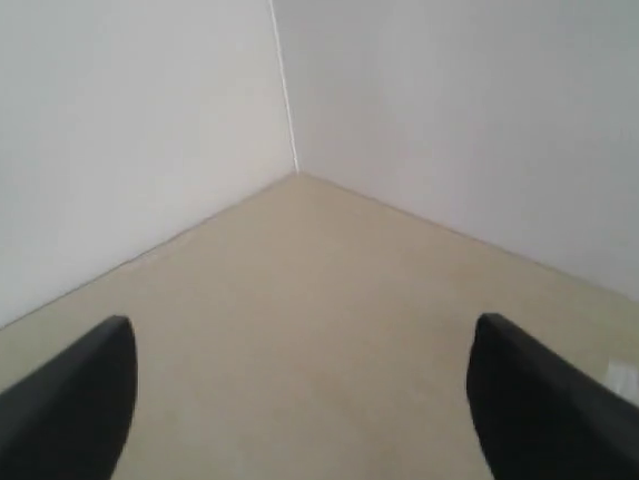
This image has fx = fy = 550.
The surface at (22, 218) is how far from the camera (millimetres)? about 642 millimeters
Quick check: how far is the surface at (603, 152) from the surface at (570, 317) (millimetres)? about 175 millimeters
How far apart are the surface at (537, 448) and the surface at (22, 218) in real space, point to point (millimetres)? about 677 millimeters
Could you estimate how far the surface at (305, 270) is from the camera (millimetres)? about 707 millimeters
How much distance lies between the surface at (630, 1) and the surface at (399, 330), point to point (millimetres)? about 370 millimeters
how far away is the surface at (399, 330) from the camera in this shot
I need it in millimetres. about 600 millimeters
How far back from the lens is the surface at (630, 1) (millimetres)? about 449 millimeters
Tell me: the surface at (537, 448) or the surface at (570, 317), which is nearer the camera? the surface at (537, 448)
